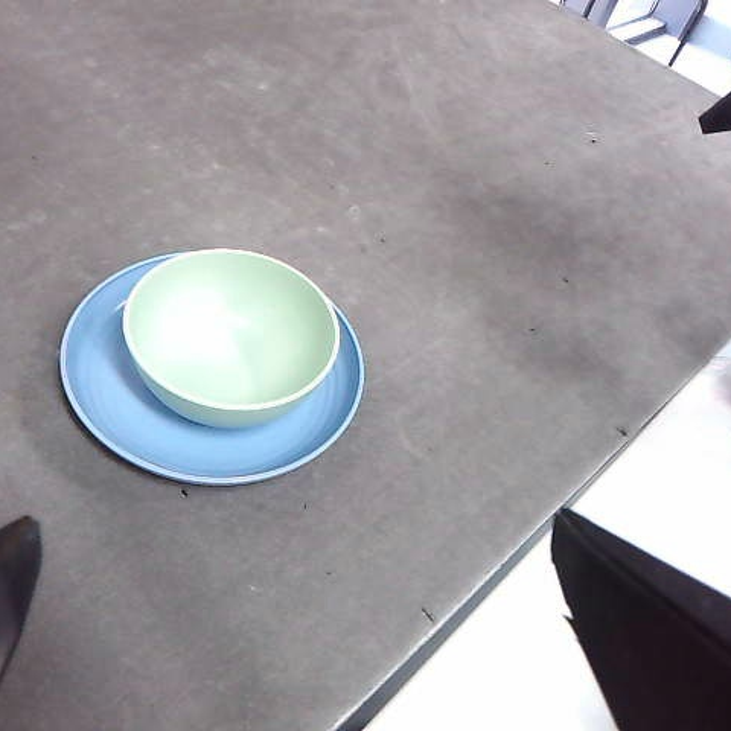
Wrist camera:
Question: My fingers vs the blue plate @ (113, 402): how far apart, left to right? Report lengths in cm.
Answer: left 12.0 cm

Question: How far past the fingertips, in the pointing direction, is the green bowl @ (232, 334)? Report lengths in cm.
Answer: ~36.6 cm

Question: The green bowl @ (232, 334) right of the gripper? Yes or no?
Answer: no

